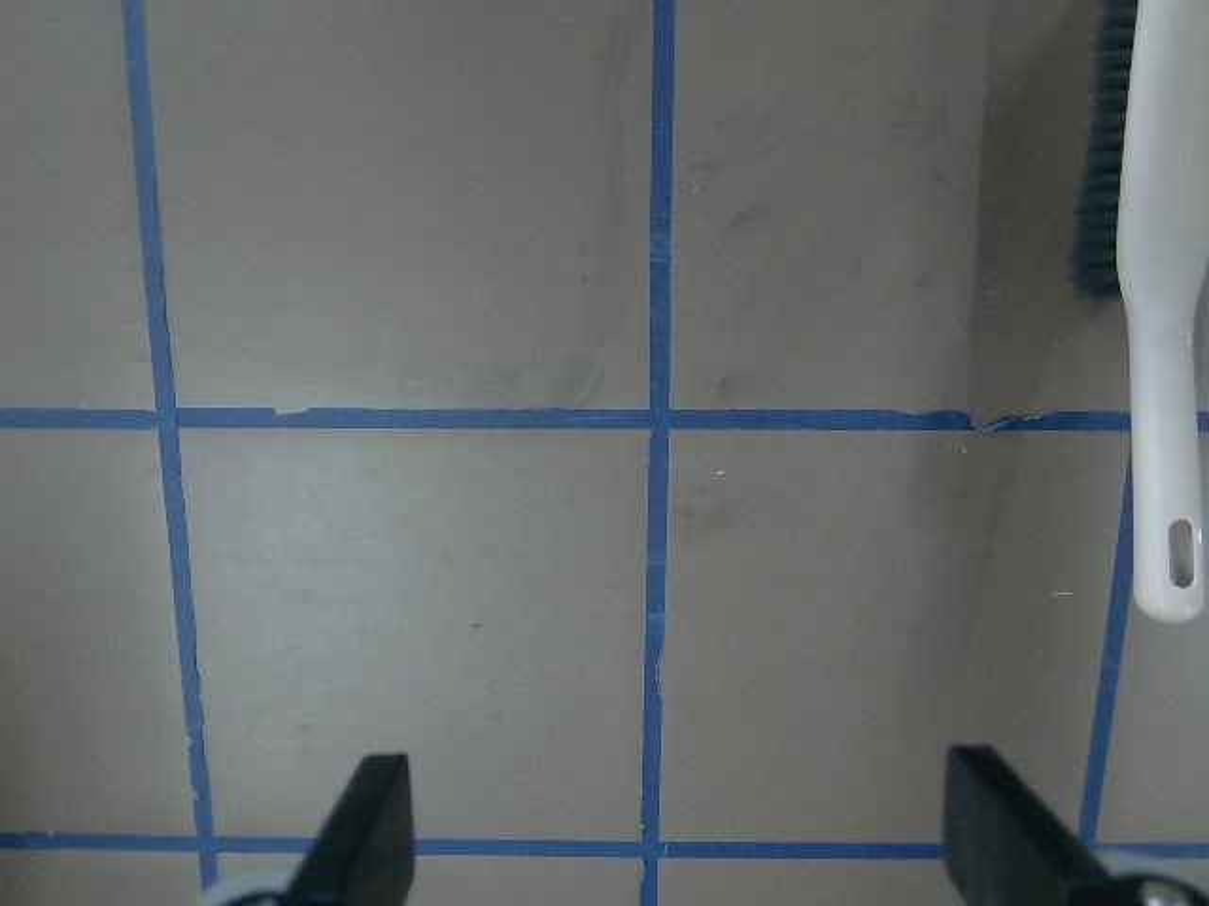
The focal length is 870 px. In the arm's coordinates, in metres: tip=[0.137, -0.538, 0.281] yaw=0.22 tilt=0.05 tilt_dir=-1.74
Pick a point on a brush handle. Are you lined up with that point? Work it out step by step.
Brush handle: at (1168, 561)
Spot straight below the gripper: (644, 490)
Gap right in the picture ≈ 0.213 m
Gap up in the picture ≈ -0.016 m
Picture right, in the arm's axes = (cos(yaw), sin(yaw)) = (cos(0.22), sin(0.22)) = (0.976, 0.218)
Picture up, in the arm's axes = (-sin(yaw), cos(yaw)) = (-0.218, 0.976)
Move = gap right * picture right + gap up * picture up = 0.213 * (0.976, 0.218) + (-0.016) * (-0.218, 0.976) = (0.211, 0.031) m
Target = tip + move = (0.137, -0.538) + (0.211, 0.031) = (0.348, -0.507) m
Distance to move = sqrt(0.211^2 + 0.031^2) = 0.213 m
Lined up (within 0.02 m)? 0.213 >= 0.02, so no
